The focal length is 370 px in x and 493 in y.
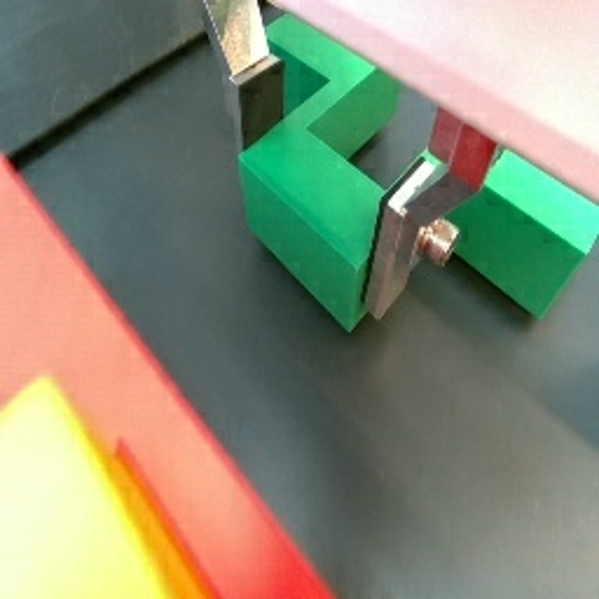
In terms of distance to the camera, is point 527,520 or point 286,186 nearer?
point 527,520

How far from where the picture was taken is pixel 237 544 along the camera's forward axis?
66mm

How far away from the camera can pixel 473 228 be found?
16.4 cm

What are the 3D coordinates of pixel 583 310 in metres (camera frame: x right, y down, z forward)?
(0.119, 0.002, 0.148)

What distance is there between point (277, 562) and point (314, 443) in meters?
0.065

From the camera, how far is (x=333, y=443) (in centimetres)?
12.8

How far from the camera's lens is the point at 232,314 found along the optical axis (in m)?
0.154

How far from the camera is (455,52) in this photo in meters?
0.062

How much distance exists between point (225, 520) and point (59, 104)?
221mm

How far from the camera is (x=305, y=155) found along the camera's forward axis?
0.159 m

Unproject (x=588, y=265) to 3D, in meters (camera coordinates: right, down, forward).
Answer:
(0.129, -0.012, 0.158)

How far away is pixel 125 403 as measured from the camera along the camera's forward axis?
79 mm

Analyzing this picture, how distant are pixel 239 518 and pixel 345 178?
11.4cm

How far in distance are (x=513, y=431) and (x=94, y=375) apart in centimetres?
13.1

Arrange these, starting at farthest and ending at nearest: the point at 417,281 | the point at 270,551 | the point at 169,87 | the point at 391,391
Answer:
the point at 169,87, the point at 417,281, the point at 391,391, the point at 270,551

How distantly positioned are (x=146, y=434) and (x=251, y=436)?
5.9cm

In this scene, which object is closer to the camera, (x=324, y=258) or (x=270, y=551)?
(x=270, y=551)

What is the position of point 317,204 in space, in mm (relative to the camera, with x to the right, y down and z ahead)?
(10, -29, 146)

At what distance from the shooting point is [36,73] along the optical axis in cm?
20.4

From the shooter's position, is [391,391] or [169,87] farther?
[169,87]

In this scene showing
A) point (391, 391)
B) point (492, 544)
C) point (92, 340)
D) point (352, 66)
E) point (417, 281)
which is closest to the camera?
point (92, 340)

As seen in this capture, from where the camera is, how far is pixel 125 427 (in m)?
0.077

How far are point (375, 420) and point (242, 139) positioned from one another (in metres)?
0.106
